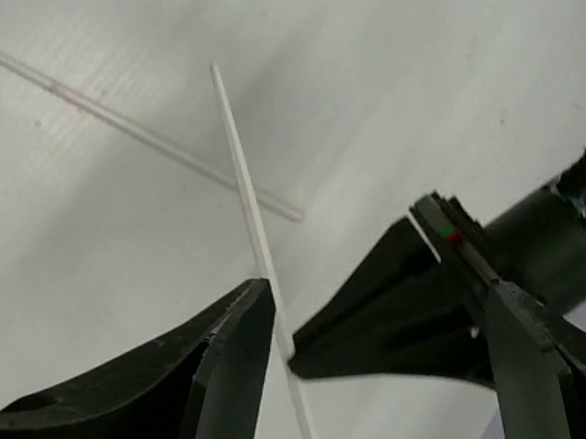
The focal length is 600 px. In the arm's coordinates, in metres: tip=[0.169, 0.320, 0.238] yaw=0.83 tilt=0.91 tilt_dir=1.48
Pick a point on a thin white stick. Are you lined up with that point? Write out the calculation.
Thin white stick: pixel (251, 211)
Spot straight below the gripper: (56, 143)
Error right in the image ≈ 0.109 m
Error up in the image ≈ -0.066 m
Image right, in the arm's axes = (cos(yaw), sin(yaw)) = (cos(0.83), sin(0.83)) = (0.675, 0.738)
Image up, in the arm's axes = (-sin(yaw), cos(yaw)) = (-0.738, 0.675)
Move = error right × image right + error up × image up = 0.109 × (0.675, 0.738) + (-0.066) × (-0.738, 0.675) = (0.122, 0.036) m
Target = tip + move = (0.169, 0.320) + (0.122, 0.036) = (0.291, 0.356) m
Distance to move = √(0.122² + 0.036²) = 0.127 m
Lined up (within 0.02 m)? 0.127 ≥ 0.02, so no
